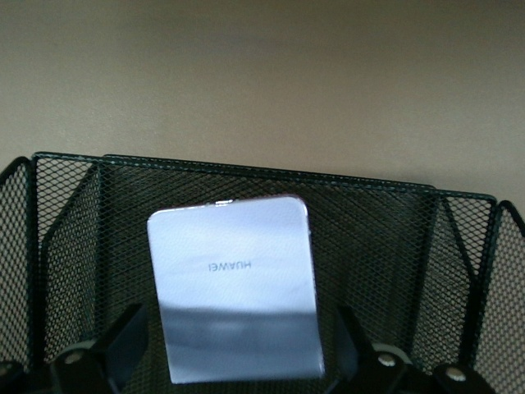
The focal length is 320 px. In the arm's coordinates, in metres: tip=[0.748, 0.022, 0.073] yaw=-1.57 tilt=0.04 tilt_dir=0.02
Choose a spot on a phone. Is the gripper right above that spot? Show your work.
Phone: pixel (234, 287)
Spot straight below the gripper: (243, 313)
Offset right in the image ~ -0.003 m
Offset up in the image ~ 0.022 m
Image right, in the arm's axes = (cos(yaw), sin(yaw)) = (cos(-1.57), sin(-1.57)) = (0.001, -1.000)
Image up, in the arm's axes = (-sin(yaw), cos(yaw)) = (1.000, 0.001)
Move = offset right * image right + offset up * image up = -0.003 * (0.001, -1.000) + 0.022 * (1.000, 0.001) = (0.022, 0.003) m
Goal = tip + move = (0.748, 0.022) + (0.022, 0.003) = (0.770, 0.025) m
Length of the move = sqrt(0.022**2 + 0.003**2) = 0.022 m
Lined up (within 0.02 m)? 0.022 >= 0.02, so no
